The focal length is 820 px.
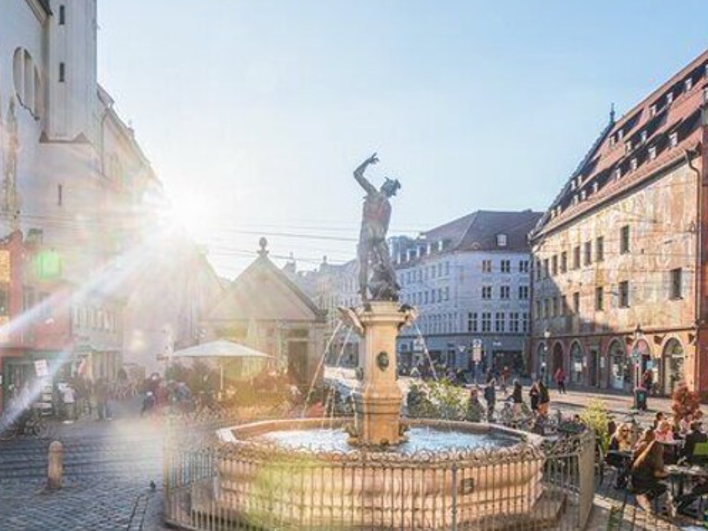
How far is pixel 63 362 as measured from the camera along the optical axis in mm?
38655

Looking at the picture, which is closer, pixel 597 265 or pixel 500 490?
pixel 500 490

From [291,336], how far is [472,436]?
1310 inches

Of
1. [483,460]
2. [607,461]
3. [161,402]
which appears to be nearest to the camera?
[483,460]

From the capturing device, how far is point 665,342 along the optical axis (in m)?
40.2

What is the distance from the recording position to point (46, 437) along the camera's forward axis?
2547 cm

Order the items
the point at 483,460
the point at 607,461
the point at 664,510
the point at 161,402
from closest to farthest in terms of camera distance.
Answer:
the point at 483,460
the point at 664,510
the point at 607,461
the point at 161,402

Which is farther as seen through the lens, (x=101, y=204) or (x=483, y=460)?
(x=101, y=204)

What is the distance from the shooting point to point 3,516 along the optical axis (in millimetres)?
13326

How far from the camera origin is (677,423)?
18776 millimetres

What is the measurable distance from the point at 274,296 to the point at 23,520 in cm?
3653

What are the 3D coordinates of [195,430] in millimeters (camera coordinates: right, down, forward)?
(-4104, 4348, 22077)

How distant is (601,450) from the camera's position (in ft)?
55.9

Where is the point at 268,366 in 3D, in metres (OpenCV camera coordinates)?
(-4.07, 4.90, 40.30)

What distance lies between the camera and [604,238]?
161 feet

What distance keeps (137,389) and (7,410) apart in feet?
50.9

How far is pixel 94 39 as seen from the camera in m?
56.3

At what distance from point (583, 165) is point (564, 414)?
142 ft

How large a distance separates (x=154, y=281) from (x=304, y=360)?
33.0m

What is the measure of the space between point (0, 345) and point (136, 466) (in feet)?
50.4

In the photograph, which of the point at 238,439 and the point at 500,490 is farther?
the point at 238,439

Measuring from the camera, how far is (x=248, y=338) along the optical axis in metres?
48.7

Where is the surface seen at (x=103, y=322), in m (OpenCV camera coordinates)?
(-16.05, 3.71, 55.12)
